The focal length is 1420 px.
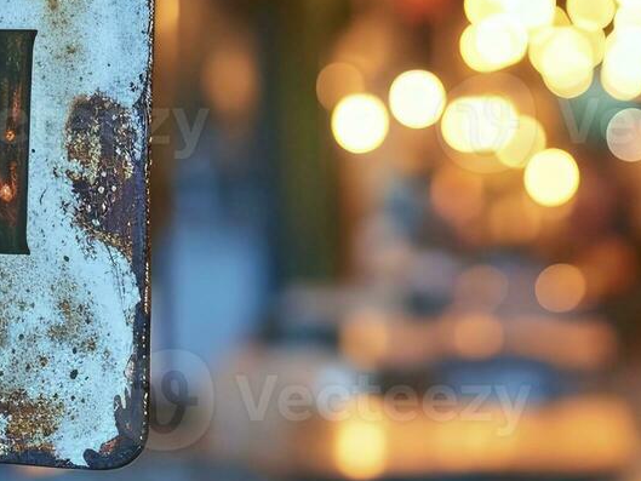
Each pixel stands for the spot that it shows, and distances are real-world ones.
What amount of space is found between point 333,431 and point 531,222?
10698 mm

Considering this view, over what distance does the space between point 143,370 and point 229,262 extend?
325 inches

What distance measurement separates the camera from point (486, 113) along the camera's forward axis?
30.6ft

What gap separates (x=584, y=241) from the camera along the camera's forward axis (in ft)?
41.4

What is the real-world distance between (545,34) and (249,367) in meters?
5.47

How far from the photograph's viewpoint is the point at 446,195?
14.1 metres

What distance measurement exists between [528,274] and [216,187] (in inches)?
78.9

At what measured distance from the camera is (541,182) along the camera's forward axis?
33.4 ft

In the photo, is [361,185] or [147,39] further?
[361,185]

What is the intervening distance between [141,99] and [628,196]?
12636 mm

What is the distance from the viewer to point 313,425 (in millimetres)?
4627

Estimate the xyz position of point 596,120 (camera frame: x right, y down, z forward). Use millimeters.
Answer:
(3398, -1474, 17254)

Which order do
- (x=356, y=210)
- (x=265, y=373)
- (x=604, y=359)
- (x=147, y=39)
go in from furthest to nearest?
1. (x=356, y=210)
2. (x=604, y=359)
3. (x=265, y=373)
4. (x=147, y=39)

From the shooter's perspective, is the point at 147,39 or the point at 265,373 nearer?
the point at 147,39

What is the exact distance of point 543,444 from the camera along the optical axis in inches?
166

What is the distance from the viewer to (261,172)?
9.62 m

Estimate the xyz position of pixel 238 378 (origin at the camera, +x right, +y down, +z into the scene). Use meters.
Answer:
(-0.28, 0.47, 4.95)

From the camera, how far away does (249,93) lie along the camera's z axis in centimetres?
961

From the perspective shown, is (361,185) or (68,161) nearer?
(68,161)

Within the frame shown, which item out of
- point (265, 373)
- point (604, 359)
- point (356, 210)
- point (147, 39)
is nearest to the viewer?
point (147, 39)

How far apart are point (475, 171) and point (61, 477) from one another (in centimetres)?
1164

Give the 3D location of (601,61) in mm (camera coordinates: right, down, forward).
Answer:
(2520, -1606, 12546)

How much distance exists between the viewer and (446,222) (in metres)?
12.1
